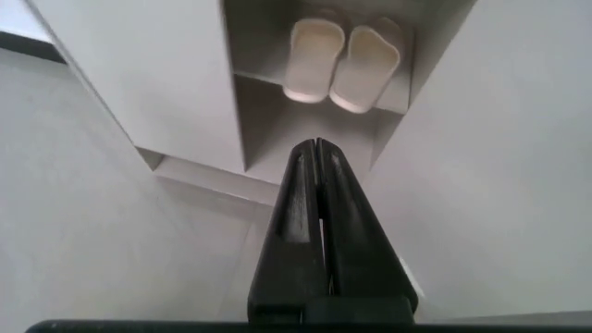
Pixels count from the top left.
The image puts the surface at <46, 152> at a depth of 85.7 cm.
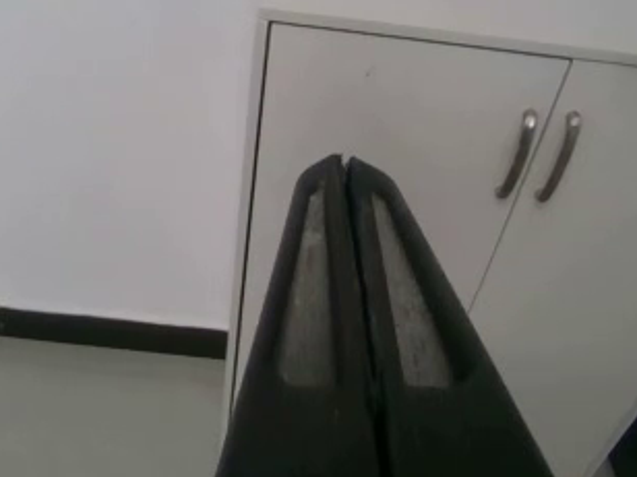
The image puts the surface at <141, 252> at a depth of 103.3 cm.
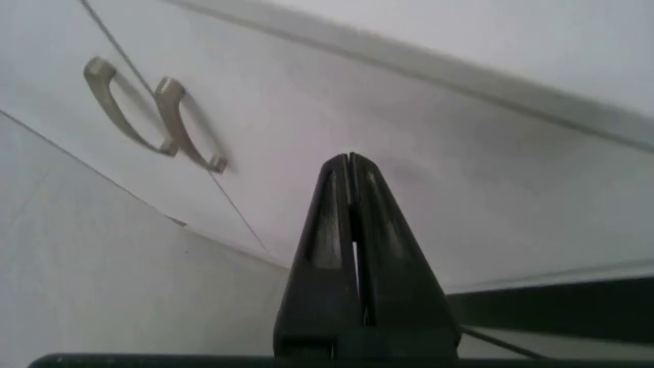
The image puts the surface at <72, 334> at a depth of 92.3 cm.
